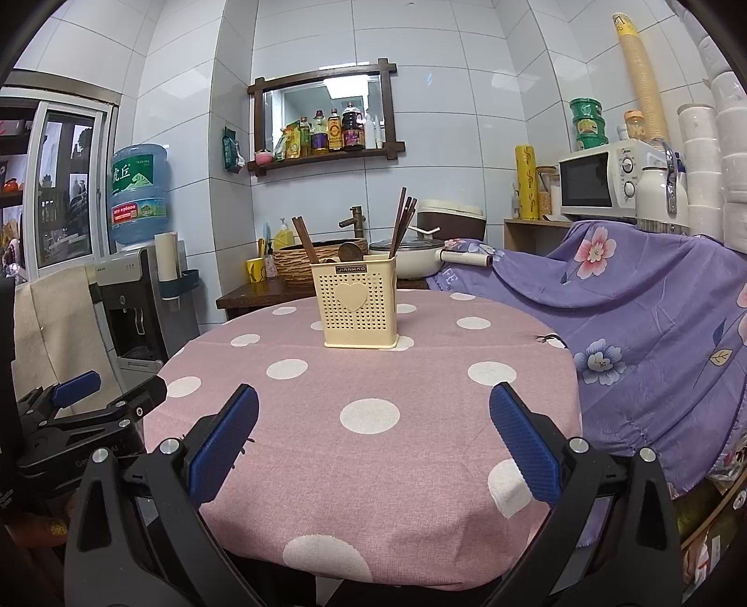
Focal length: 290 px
The microwave at (600, 178) is the target; the vertical direction the purple floral cloth at (597, 293) needs to travel in the image is up.
If the robot picked up the purple floral cloth at (597, 293), it would carry it to the cream perforated utensil holder at (354, 292) by moving it to the left in the frame.
From the camera's view, relative to the microwave at (600, 178), the cream perforated utensil holder at (354, 292) is on the left.
